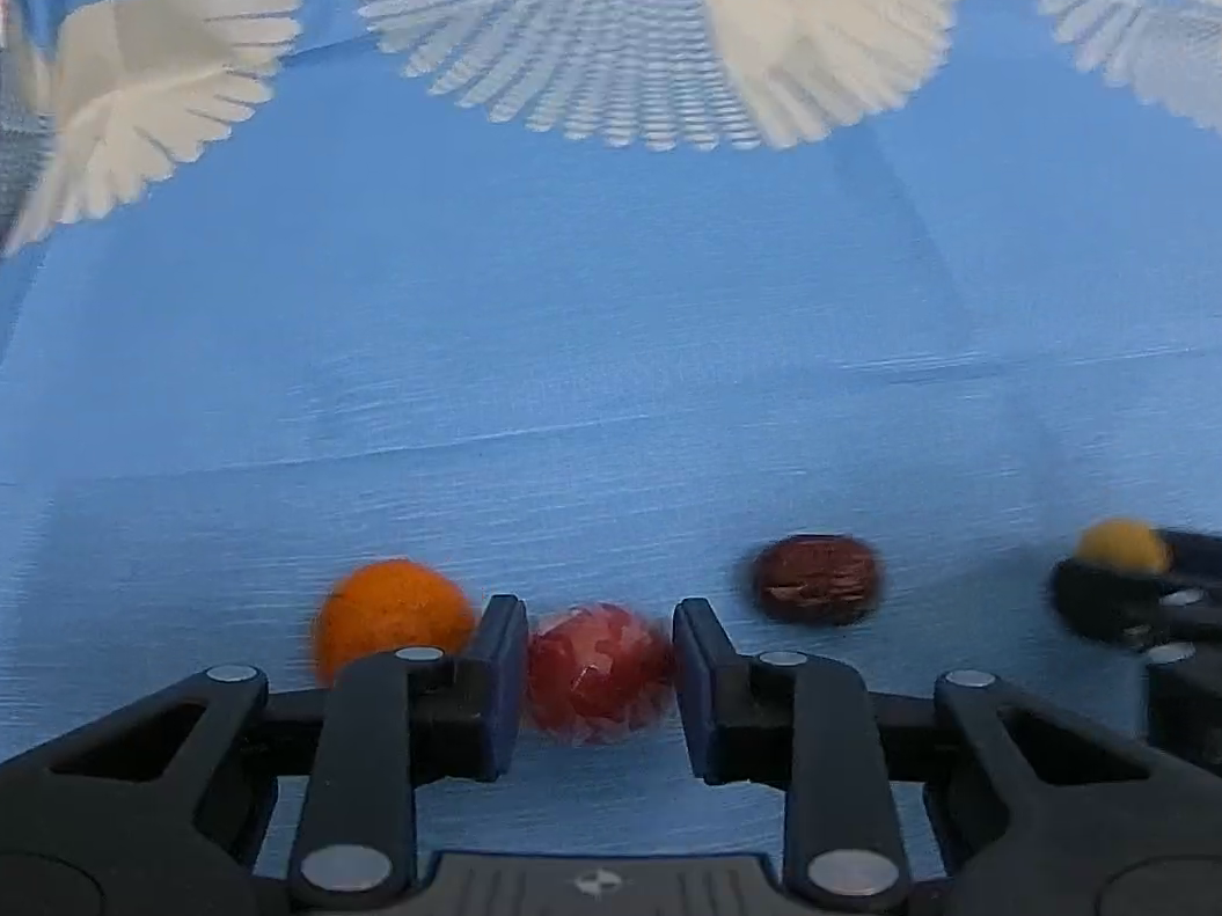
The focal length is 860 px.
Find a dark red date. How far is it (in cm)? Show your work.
Pixel: (817, 580)
Endpoints: (748, 580), (882, 580)
Span in the image = 882 - 748 = 134 px
Physical span ≈ 3.2 cm
Distance from the camera = focal length × physical span / span in the image = 860 × 3.2 / 134 = 20.5 cm
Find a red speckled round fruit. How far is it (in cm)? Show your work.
Pixel: (599, 679)
Endpoints: (598, 603), (598, 737)
Span in the image = 737 - 603 = 134 px
Physical span ≈ 2.3 cm
Distance from the camera = focal length × physical span / span in the image = 860 × 2.3 / 134 = 14.8 cm
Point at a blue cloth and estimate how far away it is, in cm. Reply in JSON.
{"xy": [631, 331], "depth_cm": 25.1}
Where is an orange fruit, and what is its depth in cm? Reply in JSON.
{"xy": [388, 609], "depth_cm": 17.0}
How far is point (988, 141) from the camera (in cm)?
30.0
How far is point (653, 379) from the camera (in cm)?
24.2
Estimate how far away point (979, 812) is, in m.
0.070
